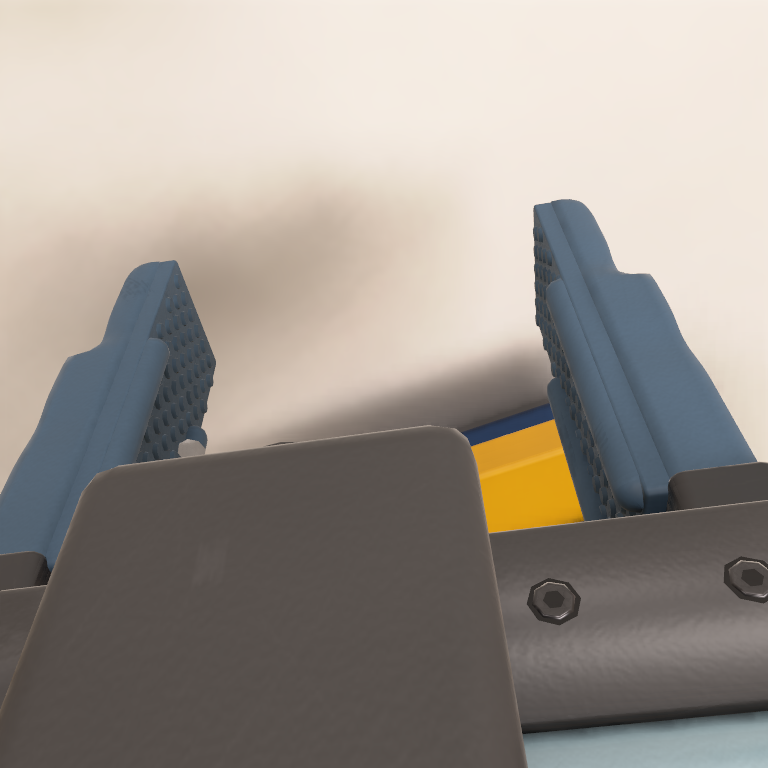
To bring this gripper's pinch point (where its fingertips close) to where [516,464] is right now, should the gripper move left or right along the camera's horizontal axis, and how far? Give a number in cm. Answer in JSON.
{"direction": "right", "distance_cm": 4.6}

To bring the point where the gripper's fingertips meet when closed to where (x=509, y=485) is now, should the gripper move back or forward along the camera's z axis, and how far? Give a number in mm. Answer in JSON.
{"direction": "forward", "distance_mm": 77}

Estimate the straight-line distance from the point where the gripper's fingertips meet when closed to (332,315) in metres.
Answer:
0.12

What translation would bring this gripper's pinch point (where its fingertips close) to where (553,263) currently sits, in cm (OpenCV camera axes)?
(3.5, -0.1, -2.6)

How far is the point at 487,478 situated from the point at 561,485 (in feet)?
0.08

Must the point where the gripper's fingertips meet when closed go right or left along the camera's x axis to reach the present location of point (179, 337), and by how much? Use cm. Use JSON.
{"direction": "left", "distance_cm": 3.6}

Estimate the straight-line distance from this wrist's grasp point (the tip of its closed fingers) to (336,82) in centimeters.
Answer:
9.2

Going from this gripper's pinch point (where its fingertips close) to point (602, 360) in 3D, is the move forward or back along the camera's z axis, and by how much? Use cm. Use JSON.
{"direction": "back", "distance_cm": 5.0}

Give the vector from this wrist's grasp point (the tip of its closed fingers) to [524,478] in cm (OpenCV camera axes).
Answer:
(4.9, 5.0, 7.5)

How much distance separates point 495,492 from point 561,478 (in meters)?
0.02

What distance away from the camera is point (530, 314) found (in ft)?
0.90

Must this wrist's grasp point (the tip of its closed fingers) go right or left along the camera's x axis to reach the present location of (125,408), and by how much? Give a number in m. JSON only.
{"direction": "left", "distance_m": 0.036}

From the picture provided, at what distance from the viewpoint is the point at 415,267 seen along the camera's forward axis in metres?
0.26

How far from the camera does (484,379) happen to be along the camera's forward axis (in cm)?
29.4

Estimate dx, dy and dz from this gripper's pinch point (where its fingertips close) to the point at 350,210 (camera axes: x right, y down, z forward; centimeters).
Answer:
(-0.7, -3.7, 8.8)

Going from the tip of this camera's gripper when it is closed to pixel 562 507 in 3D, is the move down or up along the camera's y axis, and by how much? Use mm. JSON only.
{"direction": "down", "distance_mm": 61}

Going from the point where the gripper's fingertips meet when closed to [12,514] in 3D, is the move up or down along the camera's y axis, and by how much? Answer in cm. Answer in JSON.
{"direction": "down", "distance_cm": 3.8}

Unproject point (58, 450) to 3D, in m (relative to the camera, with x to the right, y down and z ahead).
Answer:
(-0.048, 0.010, 0.109)

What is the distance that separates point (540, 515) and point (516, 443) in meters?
0.03

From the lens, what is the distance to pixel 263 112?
223 mm
